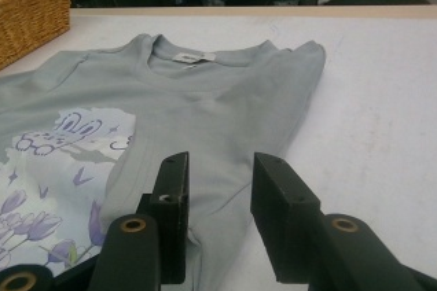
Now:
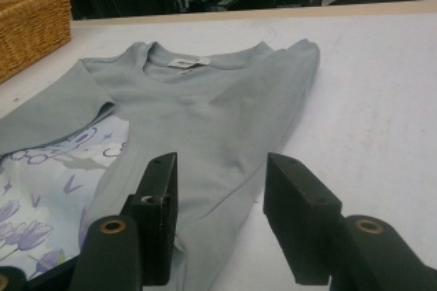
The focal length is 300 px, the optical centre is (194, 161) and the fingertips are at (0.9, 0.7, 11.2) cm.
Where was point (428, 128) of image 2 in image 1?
[427, 131]
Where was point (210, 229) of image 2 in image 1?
[223, 224]
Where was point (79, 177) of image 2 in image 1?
[88, 170]
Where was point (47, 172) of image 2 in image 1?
[55, 163]
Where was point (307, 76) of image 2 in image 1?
[314, 78]
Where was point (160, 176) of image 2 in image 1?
[175, 175]
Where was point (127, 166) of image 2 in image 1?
[136, 160]
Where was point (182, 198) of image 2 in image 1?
[193, 193]
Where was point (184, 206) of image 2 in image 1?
[196, 201]
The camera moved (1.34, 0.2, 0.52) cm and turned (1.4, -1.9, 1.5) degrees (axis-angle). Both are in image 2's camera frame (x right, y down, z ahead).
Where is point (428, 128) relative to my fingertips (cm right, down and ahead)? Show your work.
Same point in image 1: (427, 131)
Lens distortion: small
Corrected for the turn = (427, 131) rotated by (-1.4, 1.9, -1.5) degrees = (442, 131)
Disparity in x = 442 - 428 = 14 px
Pixels from centre = 442 - 194 = 248 px
Depth = (focal length · move right - pixels from centre · move ahead) / disparity = (300 · 1.34 - 248 · 0.52) / 14 = (402 - 128.96) / 14 = 273.04 / 14 = 19.5 cm
Right of the camera ≈ 15.4 cm
Down from the camera ≈ -2.2 cm
Offset = (right, down, depth) - fingertips = (15.4, -2.2, 19.5) - (0.9, 0.7, 11.2) = (14.5, -2.9, 8.3) cm
If I closed now, would that point be between the fingertips? no
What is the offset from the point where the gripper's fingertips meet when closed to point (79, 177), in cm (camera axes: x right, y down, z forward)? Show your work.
Same point in image 1: (88, 170)
Lens distortion: small
Corrected for the turn = (88, 170) rotated by (-1.4, 1.9, -1.5) degrees = (99, 180)
Disparity in x = 99 - 79 = 20 px
Pixels from centre = 99 - 194 = -95 px
Depth = (focal length · move right - pixels from centre · move ahead) / disparity = (300 · 1.34 - (-95) · 0.52) / 20 = (402 - (-49.4)) / 20 = 451.4 / 20 = 22.6 cm
Right of the camera ≈ -8.8 cm
Down from the camera ≈ 1.3 cm
Offset = (right, down, depth) - fingertips = (-8.8, 1.3, 22.6) - (0.9, 0.7, 11.2) = (-9.7, 0.6, 11.4) cm
If I closed now, would that point be between the fingertips? no
